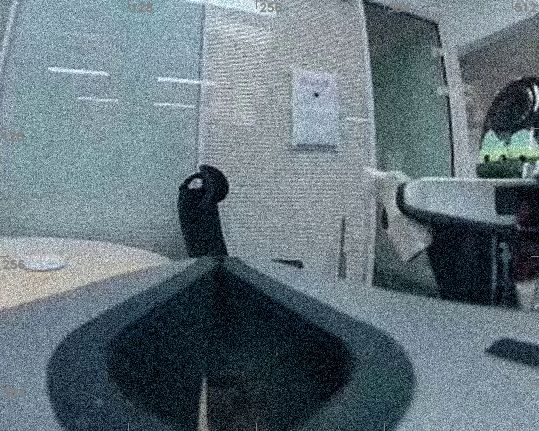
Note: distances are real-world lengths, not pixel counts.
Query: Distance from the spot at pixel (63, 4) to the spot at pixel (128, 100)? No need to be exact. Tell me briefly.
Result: Around 0.7m, point to point.
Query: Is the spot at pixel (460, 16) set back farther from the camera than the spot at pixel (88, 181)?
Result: Yes
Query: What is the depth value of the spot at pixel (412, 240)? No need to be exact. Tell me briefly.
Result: About 0.2m from the camera.
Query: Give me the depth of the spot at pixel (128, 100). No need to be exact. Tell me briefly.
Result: Close to 1.3m.
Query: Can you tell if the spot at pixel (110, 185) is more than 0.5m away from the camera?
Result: Yes
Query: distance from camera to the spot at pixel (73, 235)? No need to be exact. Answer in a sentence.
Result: It's about 1.3m away.
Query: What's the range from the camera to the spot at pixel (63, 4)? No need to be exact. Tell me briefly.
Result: 1.0m or so.
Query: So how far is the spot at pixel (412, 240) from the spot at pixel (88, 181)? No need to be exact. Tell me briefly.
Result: Estimated: 1.4m.
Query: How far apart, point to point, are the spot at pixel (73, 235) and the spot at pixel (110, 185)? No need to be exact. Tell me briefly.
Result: Estimated: 0.3m.
